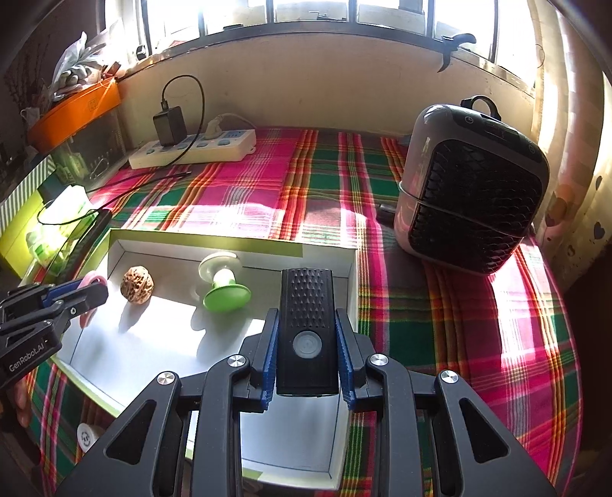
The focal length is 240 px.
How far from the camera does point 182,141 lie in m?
0.344

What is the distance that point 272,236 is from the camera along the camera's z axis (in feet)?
0.707

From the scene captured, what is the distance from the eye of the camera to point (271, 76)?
33.1 centimetres

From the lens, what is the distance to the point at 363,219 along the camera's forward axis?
0.741ft

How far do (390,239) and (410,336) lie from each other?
9.4cm

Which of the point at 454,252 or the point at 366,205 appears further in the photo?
the point at 366,205

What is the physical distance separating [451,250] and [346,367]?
142 millimetres

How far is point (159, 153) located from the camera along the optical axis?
32.5cm

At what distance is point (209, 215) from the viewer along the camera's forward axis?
0.239 m

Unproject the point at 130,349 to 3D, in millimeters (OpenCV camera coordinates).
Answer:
(-139, 75, 140)

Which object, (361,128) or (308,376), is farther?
(361,128)

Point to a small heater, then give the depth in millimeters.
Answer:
(471, 187), 123 millimeters

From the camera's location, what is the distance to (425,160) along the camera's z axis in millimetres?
132

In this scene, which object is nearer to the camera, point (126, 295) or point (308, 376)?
point (308, 376)

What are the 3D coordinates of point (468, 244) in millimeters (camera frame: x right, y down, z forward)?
(128, -9, 151)

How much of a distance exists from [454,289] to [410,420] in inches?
6.35

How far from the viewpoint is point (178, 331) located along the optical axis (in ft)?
0.504

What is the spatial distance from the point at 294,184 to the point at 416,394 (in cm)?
25.5
